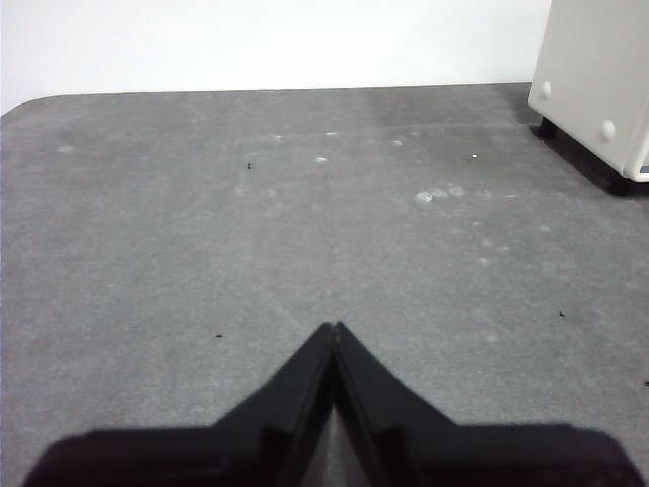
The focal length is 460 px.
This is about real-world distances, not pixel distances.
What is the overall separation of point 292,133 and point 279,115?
6.8 cm

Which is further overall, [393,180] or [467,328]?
[393,180]

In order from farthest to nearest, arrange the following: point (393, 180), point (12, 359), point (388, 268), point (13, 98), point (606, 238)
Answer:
point (13, 98) > point (393, 180) > point (606, 238) > point (388, 268) > point (12, 359)

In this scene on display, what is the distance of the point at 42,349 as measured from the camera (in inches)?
10.81

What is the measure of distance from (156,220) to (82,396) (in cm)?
17.9

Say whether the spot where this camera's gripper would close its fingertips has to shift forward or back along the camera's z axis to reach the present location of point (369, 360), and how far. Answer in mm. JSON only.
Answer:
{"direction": "back", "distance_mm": 18}

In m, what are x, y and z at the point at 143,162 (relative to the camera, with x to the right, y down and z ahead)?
(-0.199, -0.086, 0.488)

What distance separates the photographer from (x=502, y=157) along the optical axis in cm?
49.9

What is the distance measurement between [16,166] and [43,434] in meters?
0.36

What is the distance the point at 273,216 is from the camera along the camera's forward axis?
1.308ft

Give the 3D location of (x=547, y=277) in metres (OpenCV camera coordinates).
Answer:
(0.153, 0.024, 0.329)

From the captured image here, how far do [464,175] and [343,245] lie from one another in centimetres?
17.5

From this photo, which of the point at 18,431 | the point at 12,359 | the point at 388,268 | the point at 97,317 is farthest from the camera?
the point at 388,268

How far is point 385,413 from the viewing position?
0.08 m

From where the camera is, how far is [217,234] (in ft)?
1.23

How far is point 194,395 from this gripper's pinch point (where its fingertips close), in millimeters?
154

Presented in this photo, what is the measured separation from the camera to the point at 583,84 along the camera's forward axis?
45.0cm

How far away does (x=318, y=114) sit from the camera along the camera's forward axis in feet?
2.02

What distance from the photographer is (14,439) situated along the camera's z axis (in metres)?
0.23

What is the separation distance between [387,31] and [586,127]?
33.7 cm

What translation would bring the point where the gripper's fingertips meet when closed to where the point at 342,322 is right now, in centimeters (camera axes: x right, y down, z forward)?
(0.5, 1.9, 16.4)

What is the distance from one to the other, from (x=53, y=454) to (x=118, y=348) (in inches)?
9.55

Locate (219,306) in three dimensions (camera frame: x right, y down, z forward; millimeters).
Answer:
(-75, 41, 305)

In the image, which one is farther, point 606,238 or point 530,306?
point 606,238

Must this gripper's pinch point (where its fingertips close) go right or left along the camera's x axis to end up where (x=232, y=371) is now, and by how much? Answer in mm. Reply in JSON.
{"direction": "left", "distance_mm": 57}

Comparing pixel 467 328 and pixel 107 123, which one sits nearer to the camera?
pixel 467 328

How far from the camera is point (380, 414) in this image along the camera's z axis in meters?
0.08
